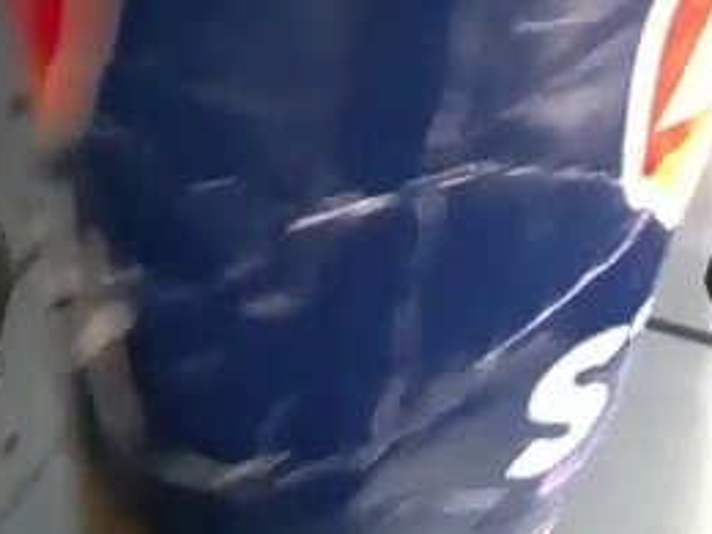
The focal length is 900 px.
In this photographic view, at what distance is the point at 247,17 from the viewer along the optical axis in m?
0.057

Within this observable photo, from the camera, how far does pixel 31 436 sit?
205 mm

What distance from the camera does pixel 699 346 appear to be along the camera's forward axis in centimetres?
27.6

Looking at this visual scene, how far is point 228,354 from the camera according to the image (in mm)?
71

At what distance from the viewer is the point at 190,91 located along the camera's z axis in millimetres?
60

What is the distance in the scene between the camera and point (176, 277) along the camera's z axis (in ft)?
0.225

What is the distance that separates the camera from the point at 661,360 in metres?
0.268
